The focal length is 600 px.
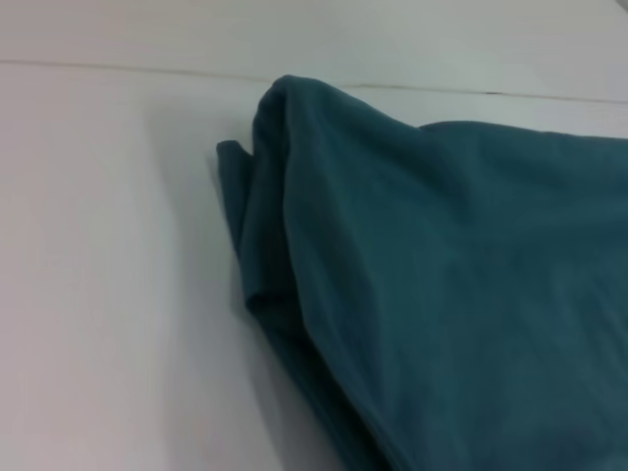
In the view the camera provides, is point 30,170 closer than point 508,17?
Yes

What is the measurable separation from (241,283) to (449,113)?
26.8cm

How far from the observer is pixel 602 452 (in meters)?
0.300

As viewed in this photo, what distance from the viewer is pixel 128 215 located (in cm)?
28.4

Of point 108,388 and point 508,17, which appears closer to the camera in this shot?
point 108,388

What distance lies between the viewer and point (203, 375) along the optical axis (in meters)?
0.246

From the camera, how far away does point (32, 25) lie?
34.5cm

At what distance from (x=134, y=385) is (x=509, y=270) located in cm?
22.9

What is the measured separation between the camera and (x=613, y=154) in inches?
19.20

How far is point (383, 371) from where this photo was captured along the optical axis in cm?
26.7

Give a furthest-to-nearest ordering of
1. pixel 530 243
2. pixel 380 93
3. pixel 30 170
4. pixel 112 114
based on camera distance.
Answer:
pixel 380 93, pixel 530 243, pixel 112 114, pixel 30 170

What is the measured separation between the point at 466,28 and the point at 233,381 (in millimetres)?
482

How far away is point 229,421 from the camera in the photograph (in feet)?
0.778

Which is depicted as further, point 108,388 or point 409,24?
point 409,24

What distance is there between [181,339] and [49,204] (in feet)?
0.285

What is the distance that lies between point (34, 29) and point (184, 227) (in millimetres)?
156

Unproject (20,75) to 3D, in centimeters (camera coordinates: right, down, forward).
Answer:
(-15.0, -8.6, 31.6)

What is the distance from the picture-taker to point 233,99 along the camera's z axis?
374mm

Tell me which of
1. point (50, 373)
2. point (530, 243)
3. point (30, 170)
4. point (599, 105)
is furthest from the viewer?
point (599, 105)

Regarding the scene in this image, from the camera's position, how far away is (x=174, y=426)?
0.746ft

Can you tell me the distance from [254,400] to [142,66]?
21.8cm

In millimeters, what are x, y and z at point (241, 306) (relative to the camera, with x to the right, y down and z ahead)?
(-30, 31, 275)

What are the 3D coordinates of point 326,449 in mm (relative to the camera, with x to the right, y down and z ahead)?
(8, 86, 246)
